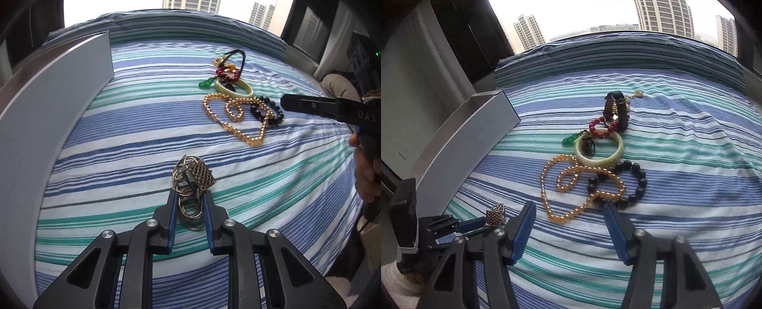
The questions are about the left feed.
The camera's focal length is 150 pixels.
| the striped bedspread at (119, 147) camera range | 15.2 cm. |
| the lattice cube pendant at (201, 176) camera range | 12.4 cm. |
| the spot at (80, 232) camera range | 9.7 cm. |
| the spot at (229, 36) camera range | 46.1 cm. |
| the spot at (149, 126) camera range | 17.4 cm. |
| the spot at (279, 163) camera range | 17.1 cm. |
